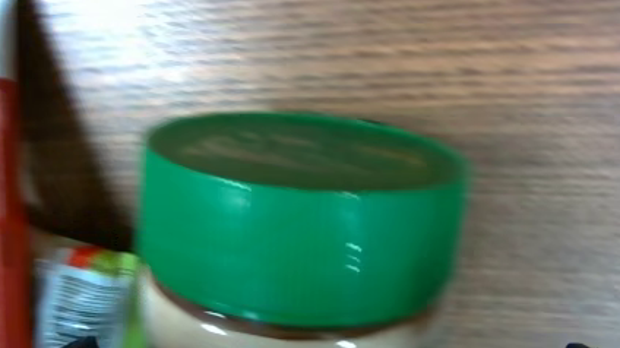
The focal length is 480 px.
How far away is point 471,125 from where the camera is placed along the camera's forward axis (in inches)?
4.87

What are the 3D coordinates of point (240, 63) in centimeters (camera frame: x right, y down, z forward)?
(-1.9, -3.0, 13.2)

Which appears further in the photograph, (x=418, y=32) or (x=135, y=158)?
(x=135, y=158)

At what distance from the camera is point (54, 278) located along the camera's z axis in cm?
13.4

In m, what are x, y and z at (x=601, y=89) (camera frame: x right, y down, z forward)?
(0.073, -0.021, 0.115)

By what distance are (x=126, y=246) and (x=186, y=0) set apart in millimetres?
79

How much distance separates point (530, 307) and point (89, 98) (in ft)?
0.471

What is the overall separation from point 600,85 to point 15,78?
15.6cm

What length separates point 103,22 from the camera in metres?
0.137

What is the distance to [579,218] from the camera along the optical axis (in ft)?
0.408

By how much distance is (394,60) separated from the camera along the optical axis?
12.4 cm

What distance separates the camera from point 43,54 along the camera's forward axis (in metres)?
0.144

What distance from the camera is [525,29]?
0.378 feet

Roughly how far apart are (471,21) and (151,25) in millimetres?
86

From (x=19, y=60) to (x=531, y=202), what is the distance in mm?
154

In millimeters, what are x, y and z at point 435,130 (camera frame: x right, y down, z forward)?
(34, -11, 126)

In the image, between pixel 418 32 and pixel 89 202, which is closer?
pixel 418 32

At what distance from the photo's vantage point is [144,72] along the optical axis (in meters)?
0.139

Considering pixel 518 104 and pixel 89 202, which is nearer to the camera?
pixel 518 104

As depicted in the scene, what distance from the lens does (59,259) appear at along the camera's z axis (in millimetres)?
136

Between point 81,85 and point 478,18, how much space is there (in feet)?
0.373
